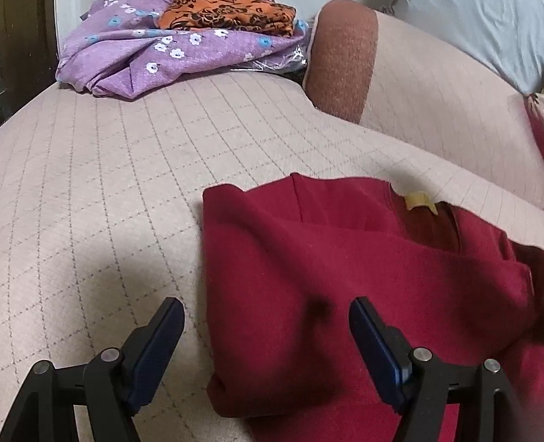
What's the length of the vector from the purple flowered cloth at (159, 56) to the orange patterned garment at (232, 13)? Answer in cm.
About 19.4cm
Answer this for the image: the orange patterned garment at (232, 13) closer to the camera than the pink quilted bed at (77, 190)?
No
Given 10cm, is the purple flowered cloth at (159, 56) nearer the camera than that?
No
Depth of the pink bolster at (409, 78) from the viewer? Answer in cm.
About 35.2cm
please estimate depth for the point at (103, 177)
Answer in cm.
About 20.6cm
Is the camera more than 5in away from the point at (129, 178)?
Yes
